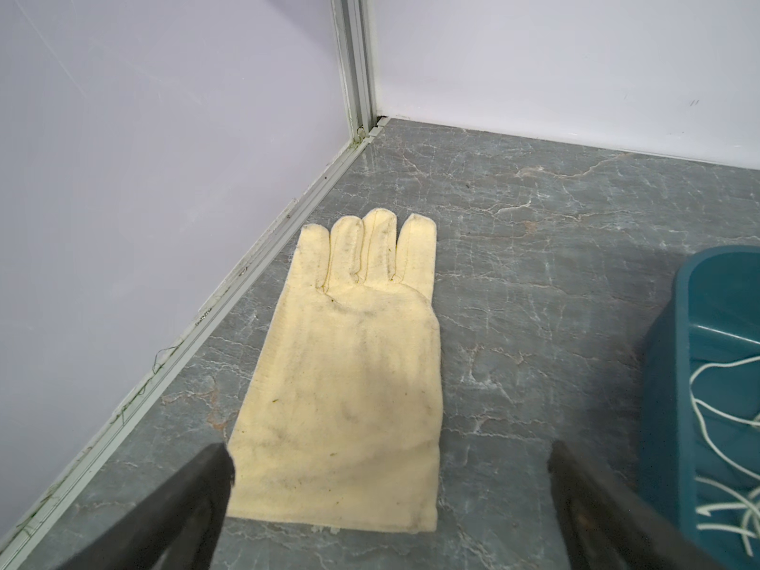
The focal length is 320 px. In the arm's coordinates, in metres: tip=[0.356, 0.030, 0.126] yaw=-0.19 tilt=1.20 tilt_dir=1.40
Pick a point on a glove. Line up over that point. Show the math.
Glove: at (337, 426)
Where the gripper would land: (393, 521)
Offset right in the picture ~ -0.035 m
Offset up in the picture ~ 0.048 m
Picture right, in the arm's axes = (cos(yaw), sin(yaw)) = (cos(-0.19), sin(-0.19)) = (0.982, -0.189)
Picture up, in the arm's axes = (-sin(yaw), cos(yaw)) = (0.189, 0.982)
Move = offset right * picture right + offset up * picture up = -0.035 * (0.982, -0.189) + 0.048 * (0.189, 0.982) = (-0.025, 0.054) m
Target = tip + move = (0.356, 0.030) + (-0.025, 0.054) = (0.331, 0.084) m
Distance to move = sqrt((-0.025)**2 + 0.054**2) = 0.060 m
Lined up before moving (within 0.02 m)? 0.060 >= 0.02, so no
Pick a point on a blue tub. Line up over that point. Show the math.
Blue tub: at (752, 298)
Where the gripper would land: (393, 521)
Offset right in the picture ~ 0.230 m
Offset up in the picture ~ 0.098 m
Picture right, in the arm's axes = (cos(yaw), sin(yaw)) = (cos(-0.19), sin(-0.19)) = (0.982, -0.189)
Picture up, in the arm's axes = (-sin(yaw), cos(yaw)) = (0.189, 0.982)
Move = offset right * picture right + offset up * picture up = 0.230 * (0.982, -0.189) + 0.098 * (0.189, 0.982) = (0.244, 0.053) m
Target = tip + move = (0.356, 0.030) + (0.244, 0.053) = (0.600, 0.083) m
Distance to move = sqrt(0.244**2 + 0.053**2) = 0.250 m
Lined up before moving (within 0.02 m)? 0.250 >= 0.02, so no
